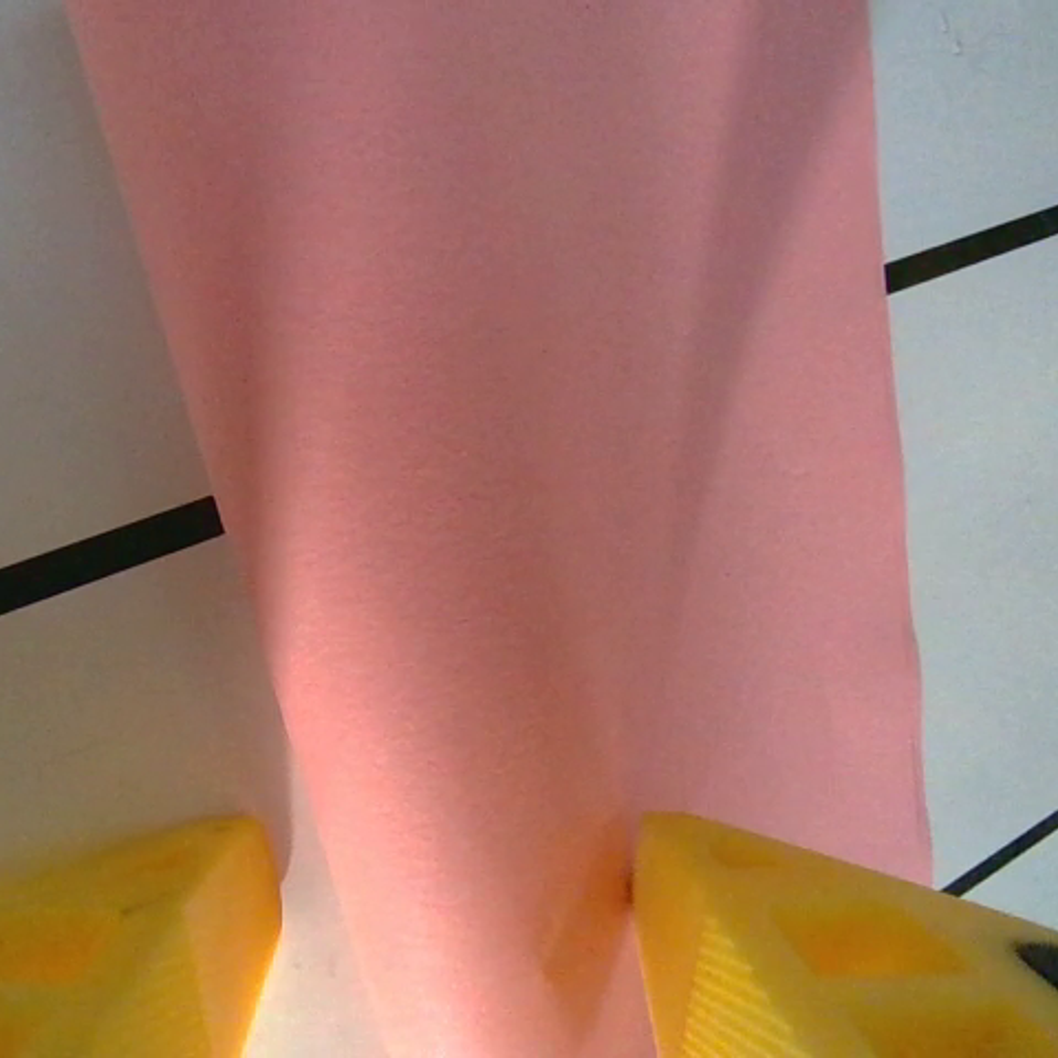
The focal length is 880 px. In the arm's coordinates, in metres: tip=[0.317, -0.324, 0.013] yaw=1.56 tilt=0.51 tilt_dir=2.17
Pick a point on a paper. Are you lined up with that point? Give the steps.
Paper: at (499, 441)
Spot straight below the gripper: (432, 841)
Gap right in the image ~ 0.009 m
Gap up in the image ~ 0.044 m
Image right, in the arm's axes = (cos(yaw), sin(yaw)) = (cos(1.56), sin(1.56)) = (0.011, 1.000)
Image up, in the arm's axes = (-sin(yaw), cos(yaw)) = (-1.000, 0.011)
Move = gap right * image right + gap up * image up = 0.009 * (0.011, 1.000) + 0.044 * (-1.000, 0.011) = (-0.044, 0.009) m
New position = tip + move = (0.317, -0.324) + (-0.044, 0.009) = (0.273, -0.315) m
Length of the move = sqrt((-0.044)**2 + 0.009**2) = 0.045 m
Lined up (within 0.02 m)? 0.045 >= 0.02, so no
